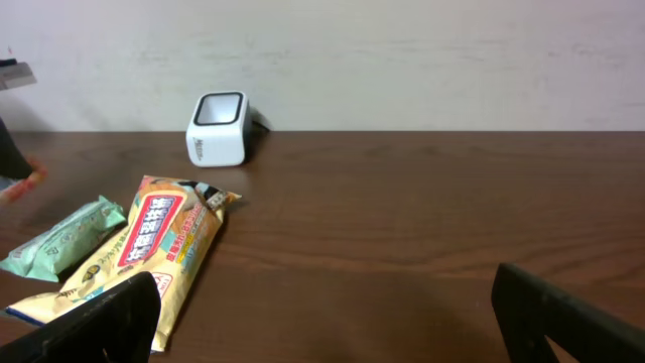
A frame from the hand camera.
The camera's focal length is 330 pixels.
> If the orange-printed packet @ (159, 246) were exchanged with the small green packet @ (36, 261), would the orange-printed packet @ (159, 246) have to travel rightward in the camera's view?
No
> Which edge of the photo, left or right, is the orange-printed packet @ (159, 246) farther from?
Right
> Seen from the wrist camera, should the robot steer its gripper left or right to approach the small green packet @ (36, 261)?
Left
